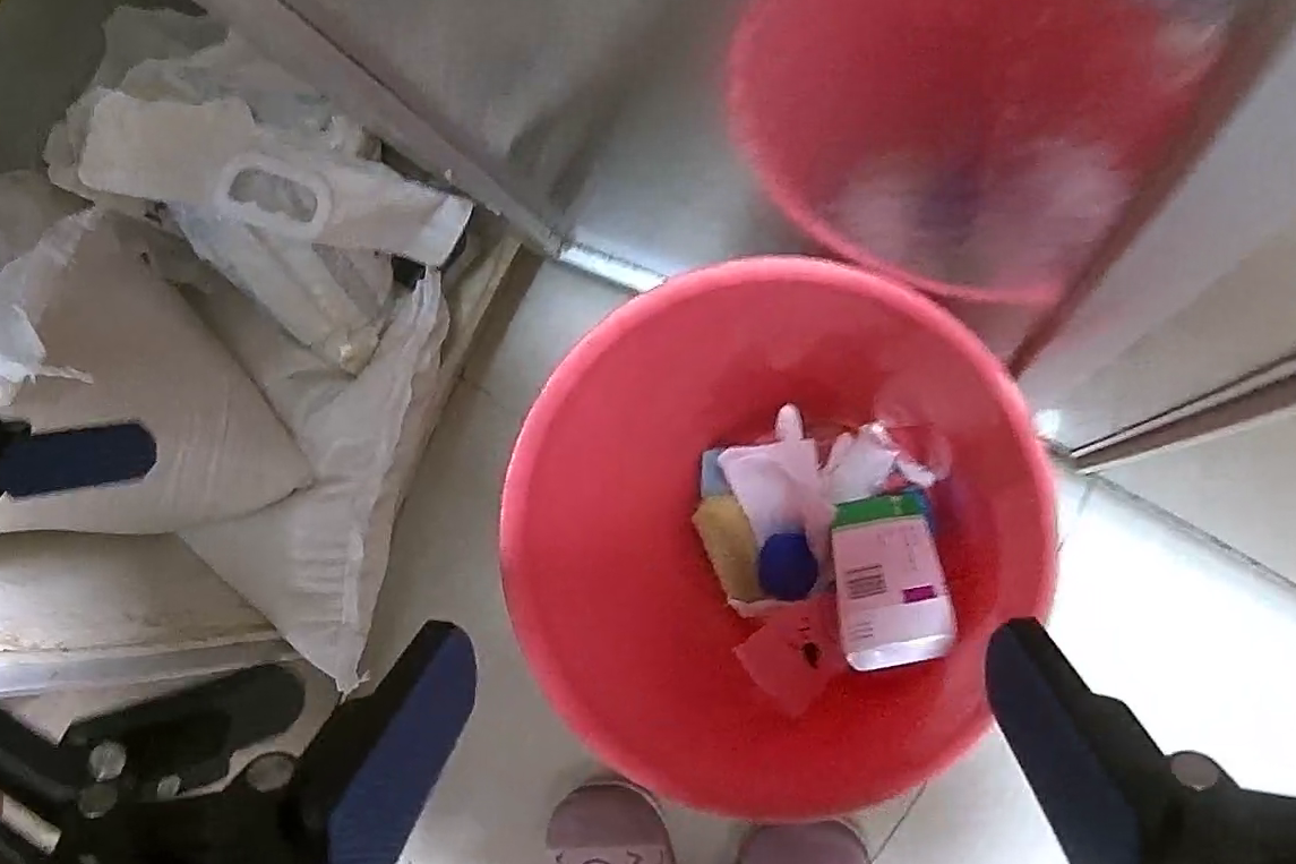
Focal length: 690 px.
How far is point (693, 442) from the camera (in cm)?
44.3
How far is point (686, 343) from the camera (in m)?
0.354
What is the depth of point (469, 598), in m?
0.581
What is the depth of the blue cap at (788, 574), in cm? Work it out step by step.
Actual size ≈ 4.5 cm
Endpoints: (783, 531), (792, 601)
Size in pixels = √((792 - 783)² + (601 - 531)²) = 71 px
Depth = focal length × actual size / size in pixels = 690 × 4.5 / 71 = 43.7 cm
